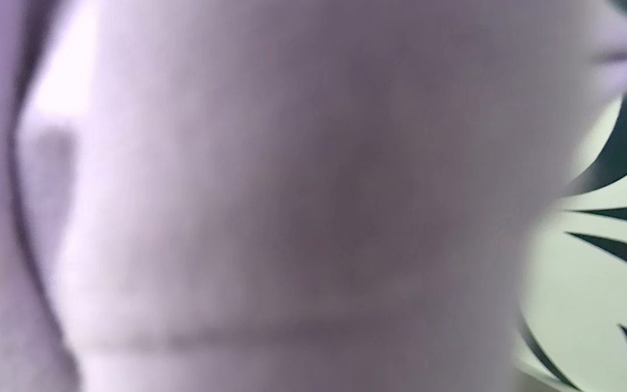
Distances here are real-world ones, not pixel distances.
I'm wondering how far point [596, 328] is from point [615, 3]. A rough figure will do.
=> 12 inches
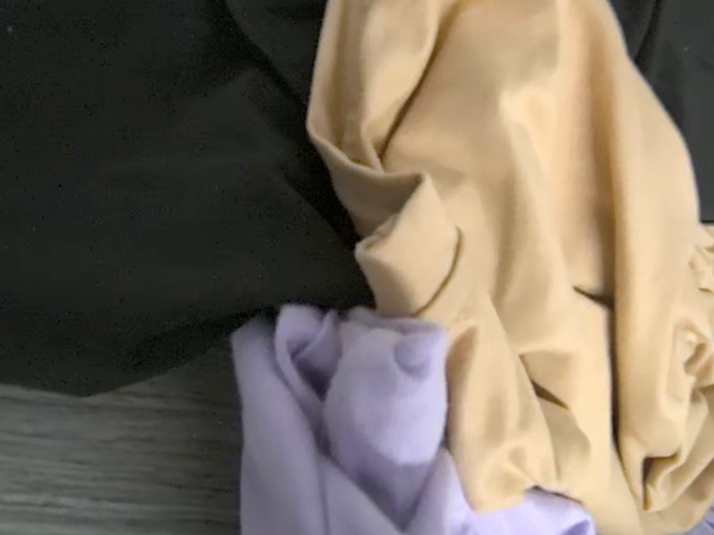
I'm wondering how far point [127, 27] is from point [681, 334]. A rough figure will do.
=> 8 inches
